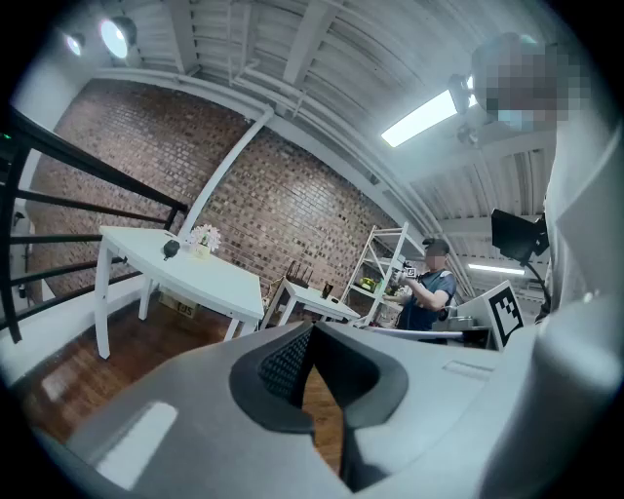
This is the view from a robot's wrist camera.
Can you see a distant table? Yep
Distance to pixel 359,252 exceeds distance to pixel 397,135 by how much? ~1.10 meters
For pixel 304,187 and pixel 355,262, which is farther from the camera? Pixel 355,262
